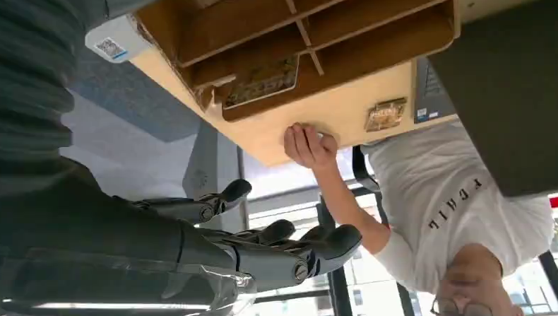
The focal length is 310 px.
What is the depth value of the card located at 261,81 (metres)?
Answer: It's roughly 0.229 m from the lens.
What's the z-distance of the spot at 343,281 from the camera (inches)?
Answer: Close to 135.5 in.
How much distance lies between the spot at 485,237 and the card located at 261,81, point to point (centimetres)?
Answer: Around 70.8 cm, point to point.
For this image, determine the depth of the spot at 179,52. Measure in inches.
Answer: Somewhere near 9.8 in.
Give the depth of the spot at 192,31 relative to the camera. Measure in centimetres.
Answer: The depth is 25.9 cm.
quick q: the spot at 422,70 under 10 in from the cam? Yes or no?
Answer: No.
